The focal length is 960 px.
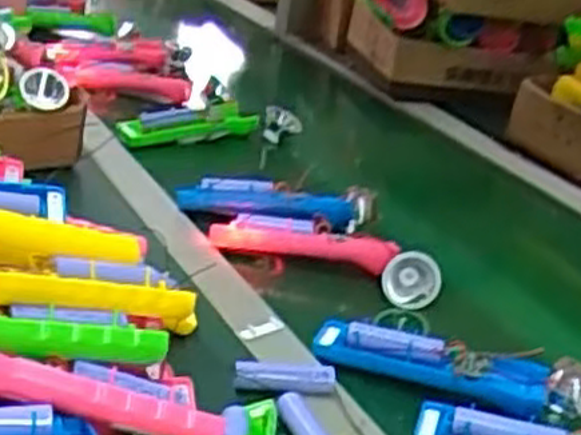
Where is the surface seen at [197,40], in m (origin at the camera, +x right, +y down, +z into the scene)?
(-0.176, -0.327, 1.799)

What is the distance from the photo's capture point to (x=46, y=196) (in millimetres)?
590

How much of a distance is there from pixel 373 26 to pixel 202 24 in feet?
1.88

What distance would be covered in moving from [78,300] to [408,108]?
776 millimetres

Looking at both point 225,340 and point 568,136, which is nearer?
point 225,340

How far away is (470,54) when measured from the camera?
1.16 m

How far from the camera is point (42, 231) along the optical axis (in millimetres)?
545

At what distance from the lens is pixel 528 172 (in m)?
1.09

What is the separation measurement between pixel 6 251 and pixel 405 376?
28.4 cm

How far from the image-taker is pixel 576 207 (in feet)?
3.43

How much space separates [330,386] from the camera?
0.63m

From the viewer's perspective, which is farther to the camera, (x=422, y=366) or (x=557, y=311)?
(x=557, y=311)

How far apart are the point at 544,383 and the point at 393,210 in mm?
682

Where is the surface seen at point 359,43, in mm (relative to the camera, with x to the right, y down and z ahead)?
(88, -227, 1299)

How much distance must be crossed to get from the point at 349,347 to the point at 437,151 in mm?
572

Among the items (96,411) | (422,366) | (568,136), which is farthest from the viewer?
(568,136)

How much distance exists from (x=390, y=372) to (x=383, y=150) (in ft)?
2.19

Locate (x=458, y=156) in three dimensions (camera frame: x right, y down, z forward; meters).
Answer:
(0.194, -0.069, 1.159)

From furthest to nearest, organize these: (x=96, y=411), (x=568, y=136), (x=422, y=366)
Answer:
(x=568, y=136) > (x=422, y=366) > (x=96, y=411)

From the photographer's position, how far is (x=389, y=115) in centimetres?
125.0

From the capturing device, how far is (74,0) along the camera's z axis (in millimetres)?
1485

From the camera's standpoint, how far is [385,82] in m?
1.25
